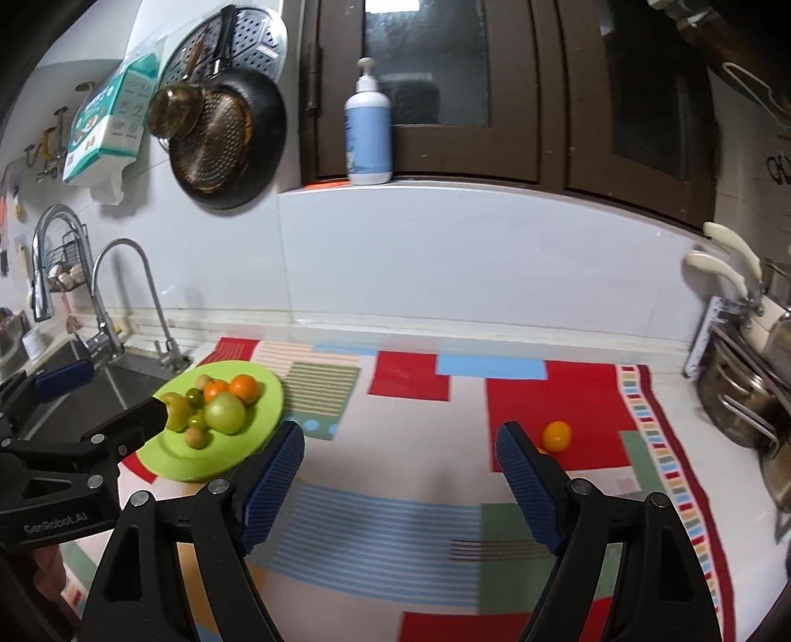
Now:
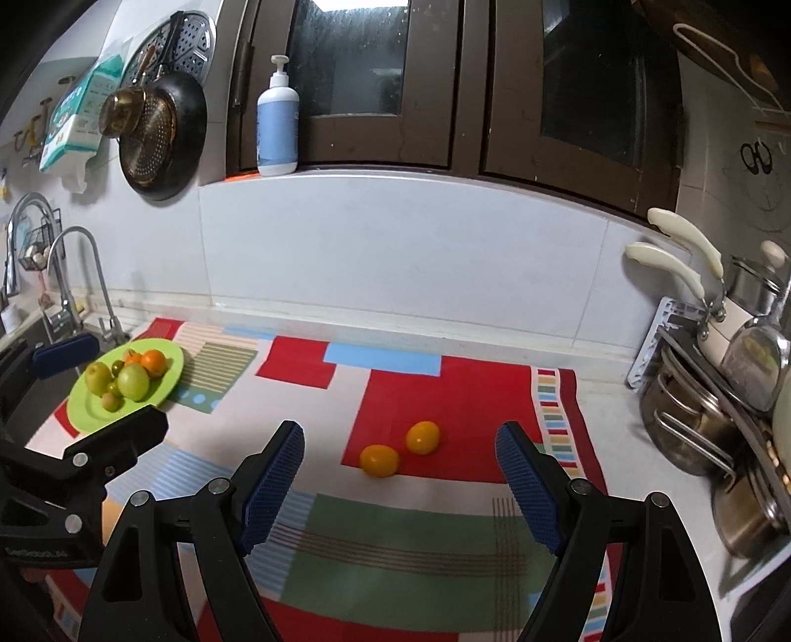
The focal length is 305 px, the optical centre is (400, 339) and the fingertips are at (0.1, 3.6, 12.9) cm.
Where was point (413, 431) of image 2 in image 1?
[549, 432]
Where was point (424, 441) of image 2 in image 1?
[562, 439]
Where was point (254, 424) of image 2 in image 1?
[387, 445]
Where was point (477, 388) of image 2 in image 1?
[579, 388]
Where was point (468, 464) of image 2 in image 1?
[593, 455]
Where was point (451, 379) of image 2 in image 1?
[557, 381]
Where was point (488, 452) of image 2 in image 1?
[605, 443]
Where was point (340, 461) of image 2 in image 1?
[489, 469]
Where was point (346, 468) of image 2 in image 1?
[497, 474]
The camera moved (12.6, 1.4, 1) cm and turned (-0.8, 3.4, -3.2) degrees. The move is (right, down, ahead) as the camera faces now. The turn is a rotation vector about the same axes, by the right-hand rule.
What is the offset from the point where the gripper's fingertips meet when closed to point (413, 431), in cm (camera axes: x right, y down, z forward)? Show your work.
Same point in image 1: (549, 432)
Lens distortion: too large to triangulate
Depth by eye ≈ 28.9 cm
Right of the camera ≈ 1.3 cm
Down from the camera ≈ 9.0 cm
From the fingertips = (right, down, depth) − fingertips = (1.3, 9.0, 28.9) − (0.1, 3.6, 12.9) = (1.2, 5.4, 16.0) cm
Between the fingers? no
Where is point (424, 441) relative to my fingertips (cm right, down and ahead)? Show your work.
Same point in image 1: (562, 439)
Lens distortion: too large to triangulate
Depth by eye ≈ 28.1 cm
Right of the camera ≈ 2.3 cm
Down from the camera ≈ 9.8 cm
From the fingertips = (right, down, depth) − fingertips = (2.3, 9.8, 28.1) − (0.1, 3.6, 12.9) = (2.2, 6.2, 15.2) cm
Between the fingers? no
